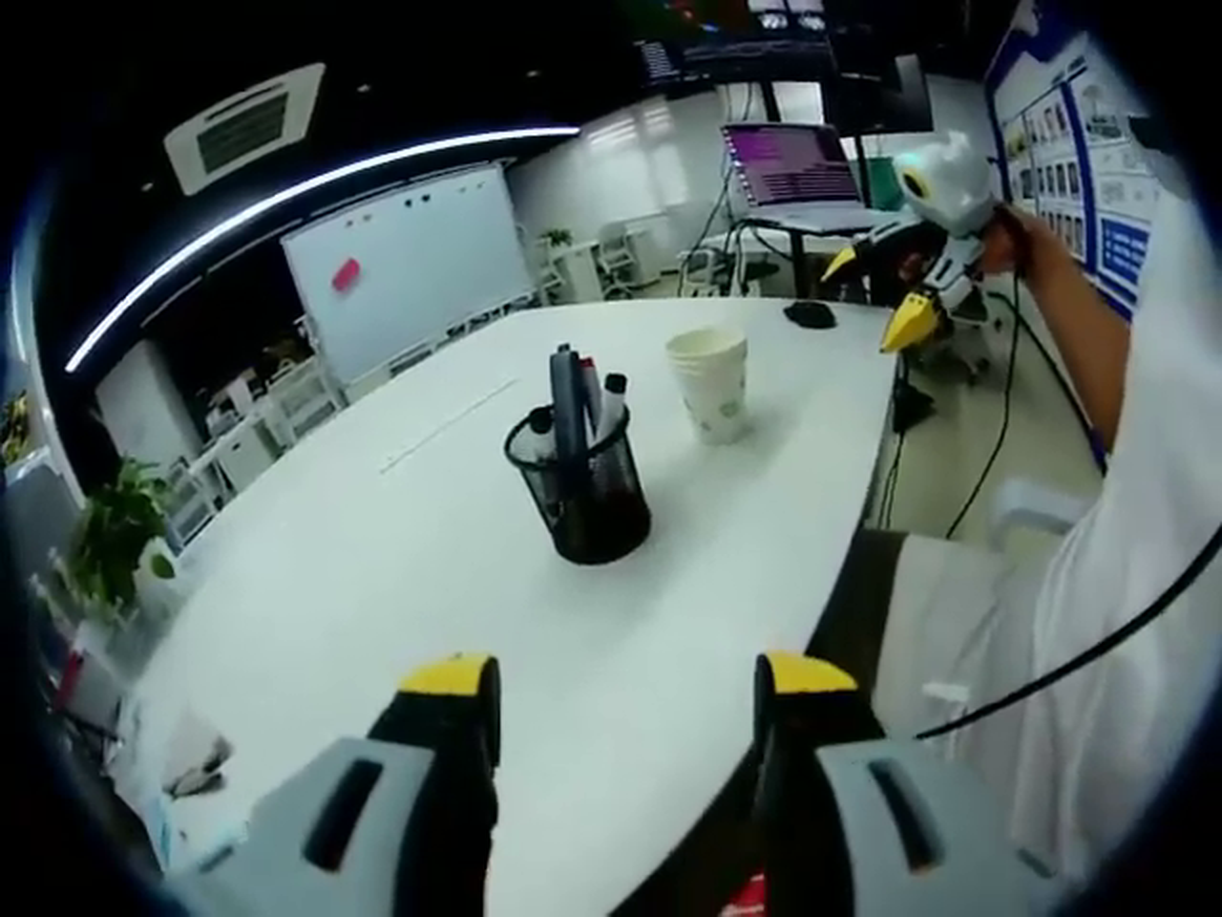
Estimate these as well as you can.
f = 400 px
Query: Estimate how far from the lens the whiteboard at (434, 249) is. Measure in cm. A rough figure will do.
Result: About 118 cm from the camera.
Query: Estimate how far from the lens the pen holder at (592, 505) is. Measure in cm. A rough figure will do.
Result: About 26 cm from the camera.
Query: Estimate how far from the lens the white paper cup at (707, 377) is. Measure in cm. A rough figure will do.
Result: About 33 cm from the camera.
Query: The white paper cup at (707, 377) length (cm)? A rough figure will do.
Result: 11 cm end to end.
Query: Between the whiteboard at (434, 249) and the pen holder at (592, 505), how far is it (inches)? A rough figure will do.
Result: ~55 in
